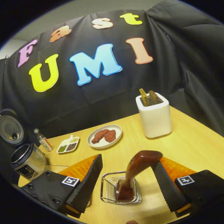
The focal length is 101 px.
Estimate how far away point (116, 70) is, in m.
0.71
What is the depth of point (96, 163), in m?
0.11
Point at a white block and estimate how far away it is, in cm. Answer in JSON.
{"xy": [154, 116], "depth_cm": 35.5}
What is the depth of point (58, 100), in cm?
68.9
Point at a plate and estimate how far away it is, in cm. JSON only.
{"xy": [104, 137], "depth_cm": 51.4}
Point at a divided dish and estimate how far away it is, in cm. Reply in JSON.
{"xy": [67, 144], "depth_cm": 52.8}
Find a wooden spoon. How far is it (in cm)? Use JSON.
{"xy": [133, 174], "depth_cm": 11.8}
